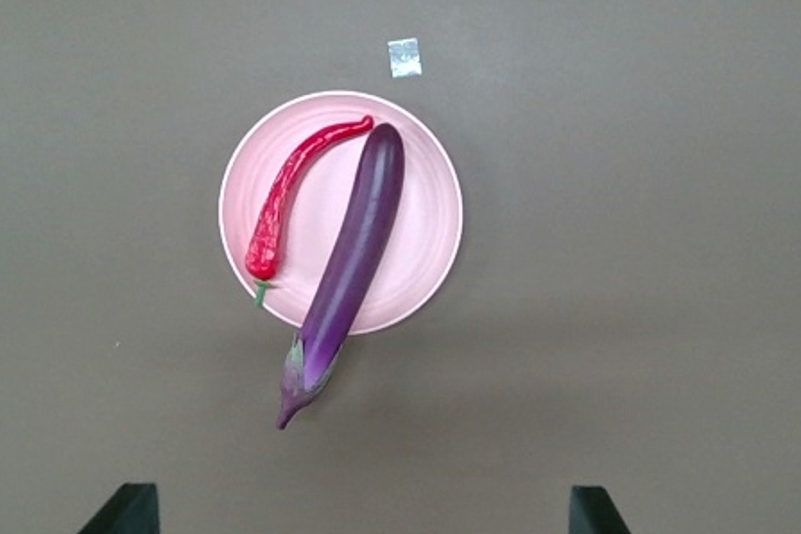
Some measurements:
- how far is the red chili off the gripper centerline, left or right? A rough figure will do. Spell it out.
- Left eleven centimetres.
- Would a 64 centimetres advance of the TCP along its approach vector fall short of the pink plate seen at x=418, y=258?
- No.
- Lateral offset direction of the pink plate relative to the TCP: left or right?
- Right.
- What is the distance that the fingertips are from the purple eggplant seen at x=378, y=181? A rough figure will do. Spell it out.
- Forty centimetres.
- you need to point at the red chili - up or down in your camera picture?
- Up.
